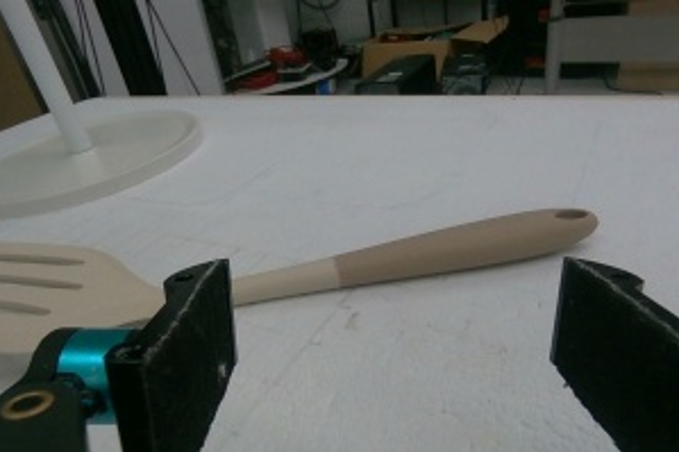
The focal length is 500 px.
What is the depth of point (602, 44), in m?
1.706
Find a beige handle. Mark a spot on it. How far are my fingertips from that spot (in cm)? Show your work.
Where the fingertips would meet: at (381, 300), depth ~ 11.2 cm
Beige handle: at (514, 237), depth ~ 21.0 cm
Forward = object depth - fingertip depth = 21.0 - 11.2 = 9.8 cm
Right of the fingertips ~ 6.4 cm
Down from the fingertips ~ -2.1 cm
Total distance = sqrt(forward**2 + right**2 + down**2) = sqrt(9.8**2 + 6.4**2 + (-2.1)**2) = 11.9 cm
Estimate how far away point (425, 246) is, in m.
0.215
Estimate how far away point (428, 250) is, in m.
0.214
